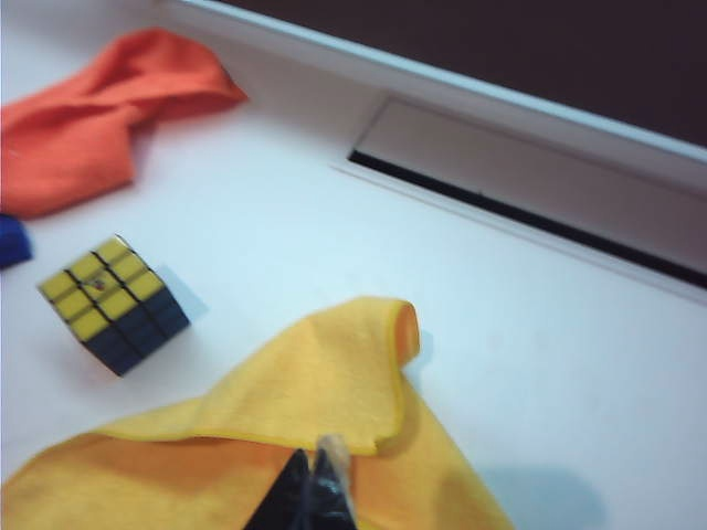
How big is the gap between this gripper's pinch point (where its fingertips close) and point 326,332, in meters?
0.21

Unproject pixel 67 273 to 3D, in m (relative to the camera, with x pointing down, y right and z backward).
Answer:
(0.006, -0.182, -0.315)

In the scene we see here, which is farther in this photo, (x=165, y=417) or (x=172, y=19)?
(x=172, y=19)

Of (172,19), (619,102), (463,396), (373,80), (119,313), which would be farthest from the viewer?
(172,19)

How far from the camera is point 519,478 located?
308 mm

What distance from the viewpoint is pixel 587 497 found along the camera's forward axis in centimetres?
30.3

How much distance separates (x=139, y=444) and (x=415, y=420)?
0.17 meters

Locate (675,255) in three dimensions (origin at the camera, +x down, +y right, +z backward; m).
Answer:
(-0.006, 0.247, -0.395)

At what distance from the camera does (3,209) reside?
0.40 meters

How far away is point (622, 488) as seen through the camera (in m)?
0.30

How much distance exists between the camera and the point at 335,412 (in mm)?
287

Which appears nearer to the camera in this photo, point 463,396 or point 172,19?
point 463,396

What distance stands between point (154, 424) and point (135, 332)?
2.37 inches

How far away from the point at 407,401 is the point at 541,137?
0.29 meters

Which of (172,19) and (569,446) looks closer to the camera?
(569,446)

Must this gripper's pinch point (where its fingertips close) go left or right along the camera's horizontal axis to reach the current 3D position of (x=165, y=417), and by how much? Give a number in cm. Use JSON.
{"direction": "left", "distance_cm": 10.7}

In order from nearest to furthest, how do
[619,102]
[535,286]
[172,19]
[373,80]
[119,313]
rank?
[119,313]
[535,286]
[619,102]
[373,80]
[172,19]

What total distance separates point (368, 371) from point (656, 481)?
0.19 meters

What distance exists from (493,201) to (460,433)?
0.644 feet

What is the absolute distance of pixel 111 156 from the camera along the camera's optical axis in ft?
1.34

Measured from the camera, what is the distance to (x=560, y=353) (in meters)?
0.35

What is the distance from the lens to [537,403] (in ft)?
1.09

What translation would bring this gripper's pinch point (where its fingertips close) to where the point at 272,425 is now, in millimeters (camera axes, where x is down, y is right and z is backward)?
(54, -40, -188)

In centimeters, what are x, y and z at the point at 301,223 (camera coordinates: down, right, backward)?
(-3.3, -4.8, -41.1)

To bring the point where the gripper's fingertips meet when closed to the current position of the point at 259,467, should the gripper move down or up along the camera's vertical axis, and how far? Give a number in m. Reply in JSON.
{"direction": "down", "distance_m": 0.082}

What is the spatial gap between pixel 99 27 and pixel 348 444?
53.5cm

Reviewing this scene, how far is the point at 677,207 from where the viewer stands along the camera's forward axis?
0.42 meters
